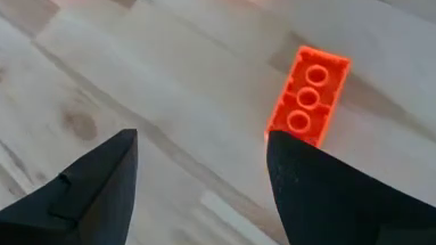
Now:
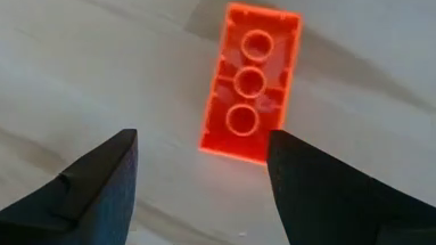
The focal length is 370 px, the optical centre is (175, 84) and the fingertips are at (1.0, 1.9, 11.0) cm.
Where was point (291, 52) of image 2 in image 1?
[339, 84]
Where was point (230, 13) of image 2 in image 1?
[300, 52]
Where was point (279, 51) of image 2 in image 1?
[331, 82]
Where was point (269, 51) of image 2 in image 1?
[324, 80]
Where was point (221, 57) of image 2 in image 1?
[290, 79]
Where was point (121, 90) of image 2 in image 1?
[213, 95]
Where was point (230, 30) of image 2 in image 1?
[299, 63]
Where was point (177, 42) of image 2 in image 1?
[258, 69]
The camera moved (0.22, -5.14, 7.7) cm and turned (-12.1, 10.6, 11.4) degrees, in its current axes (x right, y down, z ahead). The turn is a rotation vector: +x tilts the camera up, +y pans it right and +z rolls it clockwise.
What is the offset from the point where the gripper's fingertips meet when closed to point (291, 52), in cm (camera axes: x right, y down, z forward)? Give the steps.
Match in image 1: (339, 84)
Lens distortion: small
Without the rotation = (339, 84) rotated by (12.1, -10.6, -11.4) degrees = (256, -18)
Parallax in y = -18 − 52 = -70 px
Pixels from centre = -18 − 84 = -102 px
Depth = (focal length × move down − pixels from centre × move ahead) / parallax = (370 × (-5.14) − (-102) × 7.7) / (-70) = (-1901.8 − (-785.4)) / (-70) = -1116.4 / (-70) = 15.9 cm
Right of the camera = (x − centre x) × depth / focal length = (291 − 175) × 15.9 / 370 = 5.0 cm
Down from the camera = (y − centre y) × depth / focal length = (52 − 84) × 15.9 / 370 = -1.4 cm
From the fingertips = (right, down, depth) − fingertips = (5.0, -1.4, 15.9) − (1.0, 1.9, 11.0) = (4.0, -3.3, 4.9) cm
Between the fingers? no
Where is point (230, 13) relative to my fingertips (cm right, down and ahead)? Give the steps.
Match in image 1: (300, 52)
Lens distortion: small
Without the rotation = (300, 52) rotated by (12.1, -10.6, -11.4) degrees = (215, -44)
Parallax in y = -44 − 13 = -57 px
Pixels from centre = -44 − 84 = -128 px
Depth = (focal length × move down − pixels from centre × move ahead) / parallax = (370 × (-5.14) − (-128) × 7.7) / (-57) = (-1901.8 − (-985.6)) / (-57) = -916.2 / (-57) = 16.1 cm
Right of the camera = (x − centre x) × depth / focal length = (230 − 175) × 16.1 / 370 = 2.4 cm
Down from the camera = (y − centre y) × depth / focal length = (13 − 84) × 16.1 / 370 = -3.1 cm
From the fingertips = (right, down, depth) − fingertips = (2.4, -3.1, 16.1) − (1.0, 1.9, 11.0) = (1.4, -5.0, 5.1) cm
Between the fingers? no
